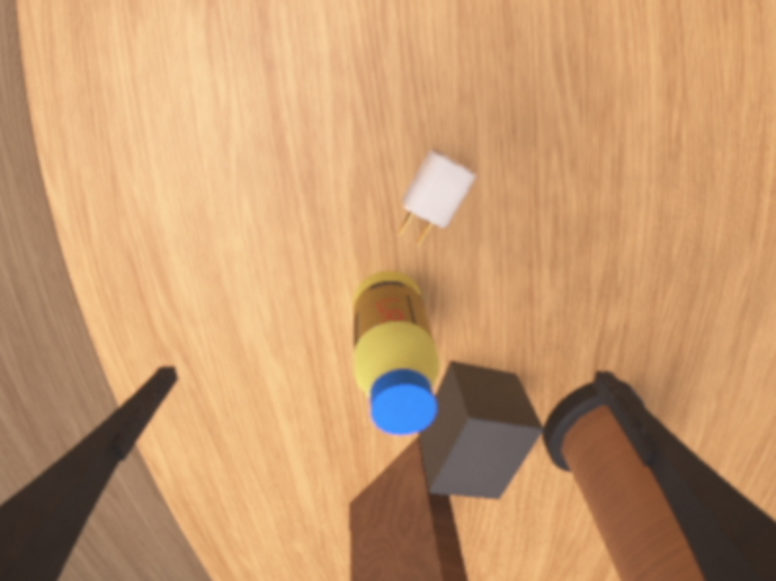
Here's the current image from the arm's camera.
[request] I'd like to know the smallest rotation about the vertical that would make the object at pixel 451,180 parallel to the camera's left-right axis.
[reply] 61 degrees
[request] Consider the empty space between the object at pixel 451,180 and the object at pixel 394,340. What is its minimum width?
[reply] 25 mm
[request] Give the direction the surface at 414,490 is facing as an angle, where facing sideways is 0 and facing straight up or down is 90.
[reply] 0 degrees
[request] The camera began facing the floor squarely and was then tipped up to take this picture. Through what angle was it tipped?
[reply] 26 degrees
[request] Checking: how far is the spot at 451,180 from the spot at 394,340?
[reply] 93 mm
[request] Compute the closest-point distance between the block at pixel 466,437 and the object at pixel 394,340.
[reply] 43 mm
